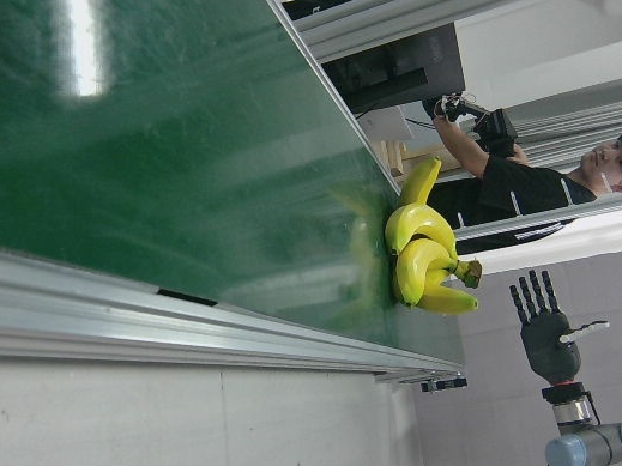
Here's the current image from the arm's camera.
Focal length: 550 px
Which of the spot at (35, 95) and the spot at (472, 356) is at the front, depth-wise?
spot at (35, 95)
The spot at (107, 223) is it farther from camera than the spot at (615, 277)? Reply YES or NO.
NO
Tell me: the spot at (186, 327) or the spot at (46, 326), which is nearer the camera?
spot at (46, 326)
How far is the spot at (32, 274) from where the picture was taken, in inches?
6.3
